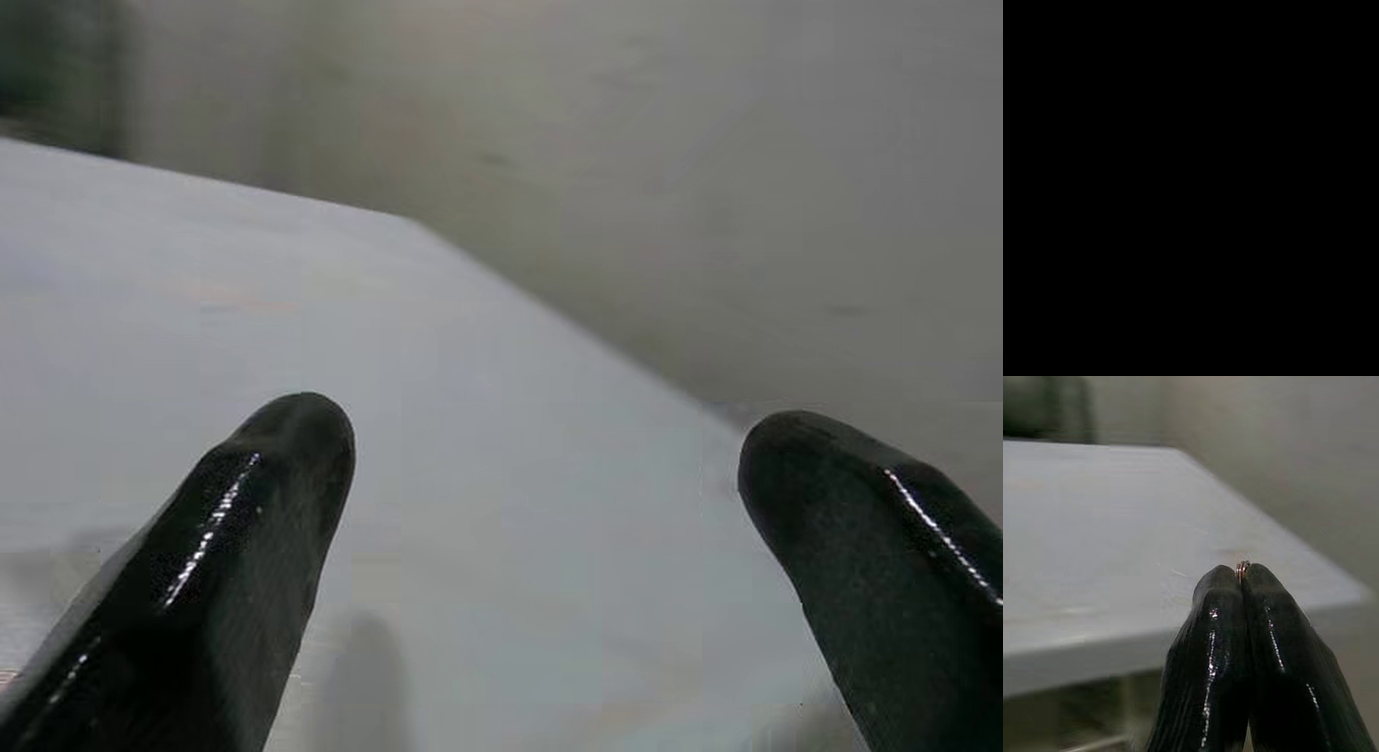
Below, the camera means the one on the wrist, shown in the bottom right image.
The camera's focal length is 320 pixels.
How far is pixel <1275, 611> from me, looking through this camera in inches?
approximately 2.7 in
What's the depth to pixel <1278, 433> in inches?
approximately 31.8 in
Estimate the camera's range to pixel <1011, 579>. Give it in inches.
approximately 11.4 in
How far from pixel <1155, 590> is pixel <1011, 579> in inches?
approximately 5.0 in
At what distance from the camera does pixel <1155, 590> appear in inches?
approximately 11.5 in
